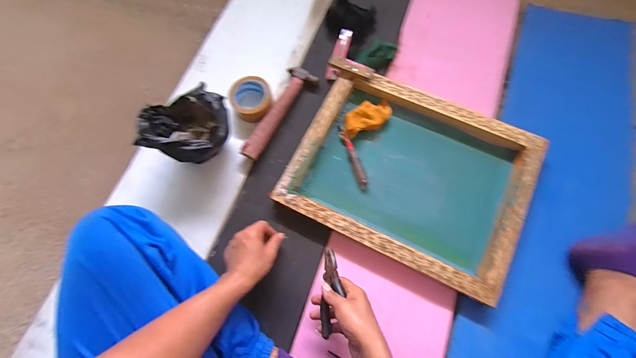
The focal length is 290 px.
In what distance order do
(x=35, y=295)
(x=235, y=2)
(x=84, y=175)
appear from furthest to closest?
1. (x=235, y=2)
2. (x=84, y=175)
3. (x=35, y=295)

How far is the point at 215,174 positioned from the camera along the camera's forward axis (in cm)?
65.1

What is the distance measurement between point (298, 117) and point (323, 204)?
0.689ft

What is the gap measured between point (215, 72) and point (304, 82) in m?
0.237

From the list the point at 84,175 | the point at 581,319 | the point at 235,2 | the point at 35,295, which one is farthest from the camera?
the point at 235,2

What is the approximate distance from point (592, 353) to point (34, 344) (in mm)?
993

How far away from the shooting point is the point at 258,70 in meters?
0.789

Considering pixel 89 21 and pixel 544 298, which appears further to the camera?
pixel 89 21

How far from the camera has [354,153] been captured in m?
0.648

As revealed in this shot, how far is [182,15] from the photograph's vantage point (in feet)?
2.556

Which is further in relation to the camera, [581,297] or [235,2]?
[235,2]

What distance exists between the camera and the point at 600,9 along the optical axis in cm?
78.8

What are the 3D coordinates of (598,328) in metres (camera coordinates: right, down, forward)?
(0.450, 0.241, 0.463)

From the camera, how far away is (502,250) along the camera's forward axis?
55.4 centimetres

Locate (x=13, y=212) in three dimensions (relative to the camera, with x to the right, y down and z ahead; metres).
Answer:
(-0.689, 0.077, 0.654)

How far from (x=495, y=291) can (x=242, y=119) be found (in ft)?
2.015

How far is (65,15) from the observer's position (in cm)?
79.6

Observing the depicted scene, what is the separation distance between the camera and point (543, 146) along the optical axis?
0.605 meters

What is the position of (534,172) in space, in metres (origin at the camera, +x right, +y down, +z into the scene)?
(0.443, -0.013, 0.592)

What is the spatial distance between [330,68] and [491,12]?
0.425 metres

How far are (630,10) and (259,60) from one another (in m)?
1.003

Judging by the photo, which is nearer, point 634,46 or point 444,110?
point 444,110

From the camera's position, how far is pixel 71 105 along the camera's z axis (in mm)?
759
